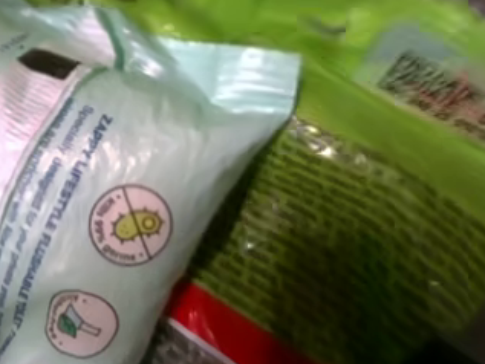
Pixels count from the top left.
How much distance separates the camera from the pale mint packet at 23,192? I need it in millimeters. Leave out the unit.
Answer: 81
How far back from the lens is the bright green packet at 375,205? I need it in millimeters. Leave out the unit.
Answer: 95
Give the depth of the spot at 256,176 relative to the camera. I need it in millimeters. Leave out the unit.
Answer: 97
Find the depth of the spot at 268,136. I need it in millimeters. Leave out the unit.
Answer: 92
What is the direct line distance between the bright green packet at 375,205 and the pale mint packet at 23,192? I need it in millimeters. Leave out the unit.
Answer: 63
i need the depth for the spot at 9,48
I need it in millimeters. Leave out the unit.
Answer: 90
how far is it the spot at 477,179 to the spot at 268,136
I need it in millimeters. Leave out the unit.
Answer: 41
